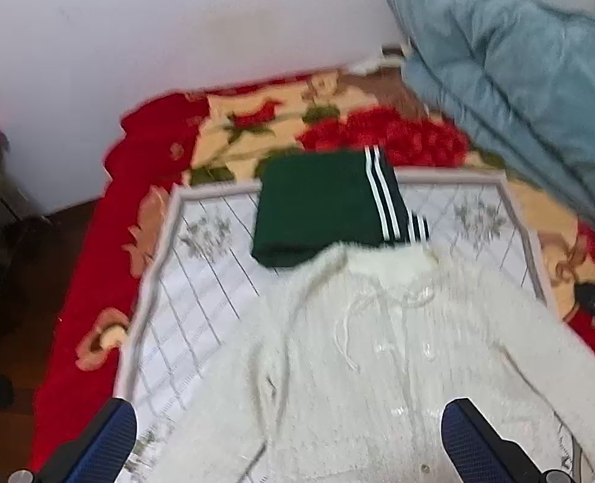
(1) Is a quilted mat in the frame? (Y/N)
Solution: Y
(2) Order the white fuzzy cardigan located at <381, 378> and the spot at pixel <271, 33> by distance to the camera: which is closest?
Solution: white fuzzy cardigan located at <381, 378>
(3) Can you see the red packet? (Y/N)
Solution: N
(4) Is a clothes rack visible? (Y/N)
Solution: N
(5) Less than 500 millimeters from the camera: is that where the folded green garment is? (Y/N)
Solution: N
